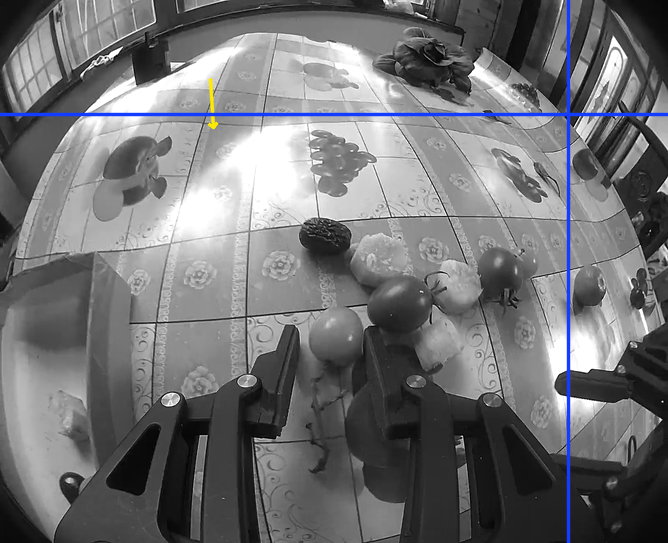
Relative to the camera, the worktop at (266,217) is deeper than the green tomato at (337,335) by six centimetres.
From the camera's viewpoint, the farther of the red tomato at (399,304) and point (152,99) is point (152,99).
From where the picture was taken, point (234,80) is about twenty-three centimetres away.
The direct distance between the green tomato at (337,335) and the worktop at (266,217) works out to ten centimetres.
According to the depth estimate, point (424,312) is eleven centimetres from the camera.
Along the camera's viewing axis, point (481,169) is twenty-one centimetres out.
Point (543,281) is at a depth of fifteen centimetres.
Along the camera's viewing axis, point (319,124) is twenty-three centimetres out.
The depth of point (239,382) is eight centimetres.
